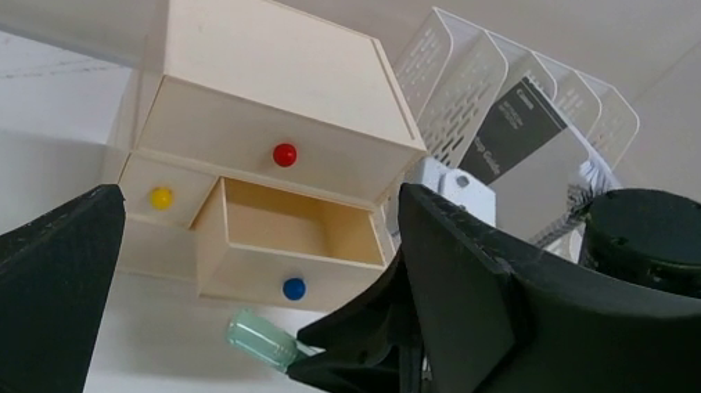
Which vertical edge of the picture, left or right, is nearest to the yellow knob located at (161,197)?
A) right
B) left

B

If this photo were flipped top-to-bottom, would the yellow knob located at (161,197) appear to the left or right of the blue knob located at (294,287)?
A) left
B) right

A

